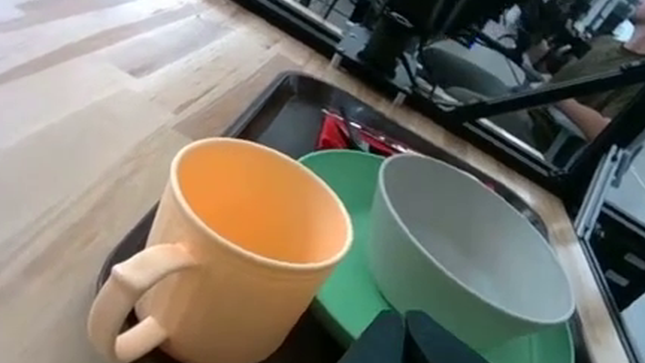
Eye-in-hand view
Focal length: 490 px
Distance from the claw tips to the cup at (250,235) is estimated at eight inches.
